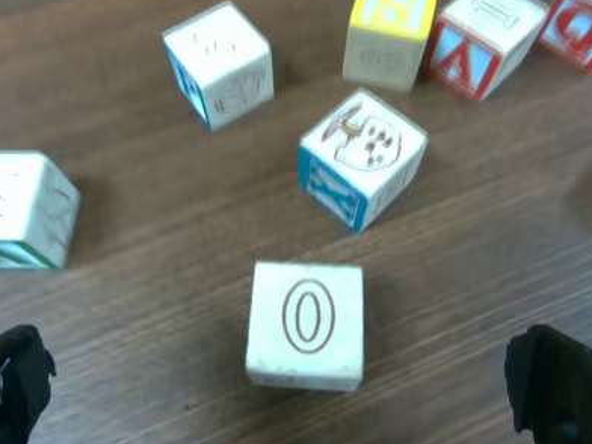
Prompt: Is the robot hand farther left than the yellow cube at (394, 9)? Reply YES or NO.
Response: YES.

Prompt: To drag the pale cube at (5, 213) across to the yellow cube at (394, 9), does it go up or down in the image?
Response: Up.

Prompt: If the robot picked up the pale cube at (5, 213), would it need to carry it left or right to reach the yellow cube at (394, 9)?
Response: Right.

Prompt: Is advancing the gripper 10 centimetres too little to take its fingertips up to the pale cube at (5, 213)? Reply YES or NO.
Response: NO.

